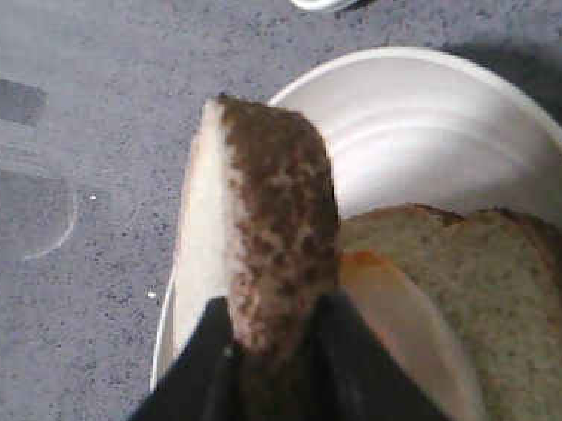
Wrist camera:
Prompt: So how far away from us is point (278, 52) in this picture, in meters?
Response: ~0.304 m

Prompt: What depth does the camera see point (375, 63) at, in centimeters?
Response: ~21.2 cm

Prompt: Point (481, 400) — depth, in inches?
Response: ~6.8 in

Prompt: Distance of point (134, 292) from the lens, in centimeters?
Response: ~37.2 cm

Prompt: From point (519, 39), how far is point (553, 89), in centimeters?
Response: ~2.0 cm

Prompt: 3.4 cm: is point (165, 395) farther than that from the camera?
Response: yes

